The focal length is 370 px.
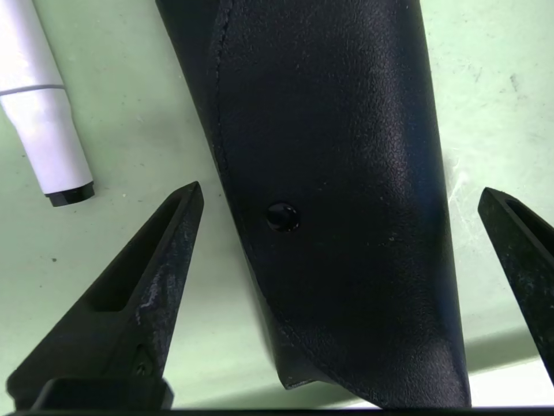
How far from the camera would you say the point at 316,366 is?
0.126m

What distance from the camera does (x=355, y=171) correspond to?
0.332 ft

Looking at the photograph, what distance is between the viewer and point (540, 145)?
13.4cm

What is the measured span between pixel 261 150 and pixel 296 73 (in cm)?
2.3

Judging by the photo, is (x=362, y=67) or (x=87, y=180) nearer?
(x=362, y=67)

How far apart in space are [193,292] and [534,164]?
14.4cm

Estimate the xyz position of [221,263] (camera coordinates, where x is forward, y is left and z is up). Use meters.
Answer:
(0.149, 0.021, -0.022)

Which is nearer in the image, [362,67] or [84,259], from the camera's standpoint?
[362,67]

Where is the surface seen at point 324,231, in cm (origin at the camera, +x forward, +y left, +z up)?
(10.9, -1.4, -0.7)

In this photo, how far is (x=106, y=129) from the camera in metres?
0.135

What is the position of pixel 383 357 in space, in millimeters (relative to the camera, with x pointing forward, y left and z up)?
(118, -35, -49)

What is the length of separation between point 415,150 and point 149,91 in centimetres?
9.0

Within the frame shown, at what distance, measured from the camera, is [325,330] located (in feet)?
0.394

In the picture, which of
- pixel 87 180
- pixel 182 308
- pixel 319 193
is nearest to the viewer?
pixel 319 193

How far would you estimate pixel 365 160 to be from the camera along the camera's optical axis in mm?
100

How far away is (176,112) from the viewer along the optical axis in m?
0.133

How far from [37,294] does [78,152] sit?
0.207 feet

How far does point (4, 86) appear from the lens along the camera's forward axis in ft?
0.383

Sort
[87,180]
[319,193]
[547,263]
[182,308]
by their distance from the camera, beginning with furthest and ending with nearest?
[182,308], [87,180], [319,193], [547,263]

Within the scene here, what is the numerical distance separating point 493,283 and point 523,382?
0.060 meters

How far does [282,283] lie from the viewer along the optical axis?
0.118m

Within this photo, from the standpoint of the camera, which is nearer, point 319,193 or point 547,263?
point 547,263

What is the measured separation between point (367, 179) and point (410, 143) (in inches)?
0.59
